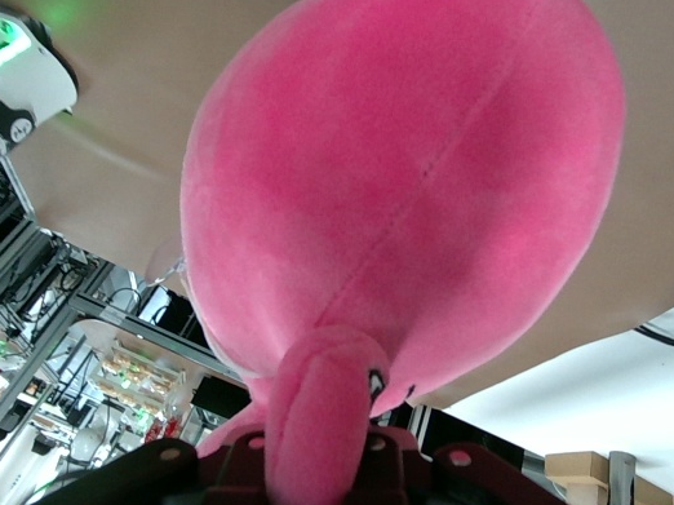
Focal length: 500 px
> what is distance of the point at x=665, y=231 to the camera
Use cm. Reply in plain English.
The distance from the camera to the point at x=665, y=231 is 59.3 cm.
> How much distance separates the camera from the point at x=568, y=113, in cm? Reply in plain English.
The camera is separated from the point at x=568, y=113 by 14.1 cm.
> what is distance of the point at x=462, y=271 to the camera
Use cm. Reply in plain English.
The photo places the point at x=462, y=271 at a depth of 14.3 cm.
> I want to know how far the point at x=462, y=271 is from the point at x=329, y=184. Use cm. Reply in plain English.
The 3D distance between the point at x=462, y=271 and the point at x=329, y=184 comes to 4.6 cm.
> Depth to the point at x=610, y=110, please. Use cm. Reply in plain English.
The point at x=610, y=110 sits 14.4 cm from the camera.
> I'd like to know which is nearer the camera: the point at x=329, y=184 or the point at x=562, y=353. Reply in plain English.
Between the point at x=329, y=184 and the point at x=562, y=353, the one that comes first in depth is the point at x=329, y=184.
> Let me check the distance from the point at x=610, y=110 to the point at x=562, y=353. Use cm. Reply in plain English.
Taking depth into account, the point at x=610, y=110 and the point at x=562, y=353 are 88.9 cm apart.
